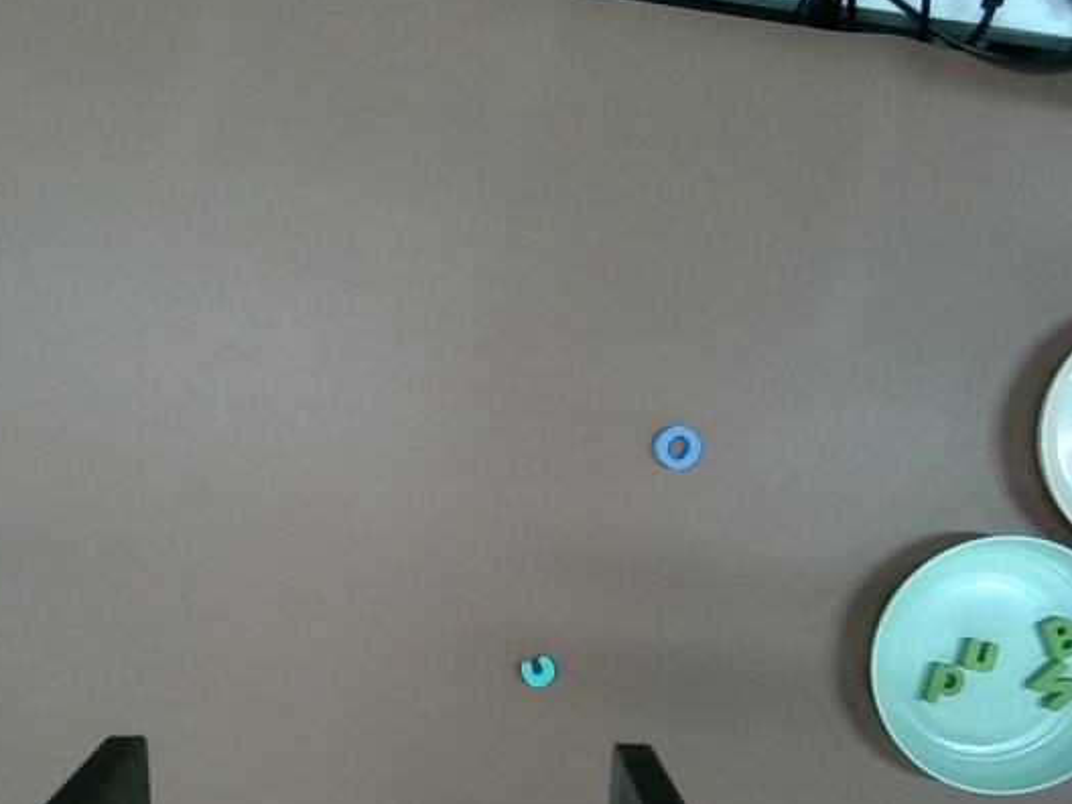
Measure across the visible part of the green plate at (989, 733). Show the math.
Real size ~ 19.1 cm
Edges: (972, 543), (972, 790)
Apparent size = 790 - 543 = 247 px
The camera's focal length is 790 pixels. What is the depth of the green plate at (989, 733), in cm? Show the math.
Depth = focal length * real size / apparent size = 790 * 19.1 / 247 = 61.1 cm
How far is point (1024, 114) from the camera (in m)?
0.594
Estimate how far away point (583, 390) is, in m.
0.612
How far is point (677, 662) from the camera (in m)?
0.622
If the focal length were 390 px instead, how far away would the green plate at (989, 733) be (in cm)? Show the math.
Depth = focal length * real size / apparent size = 390 * 19.1 / 247 = 30.2 cm
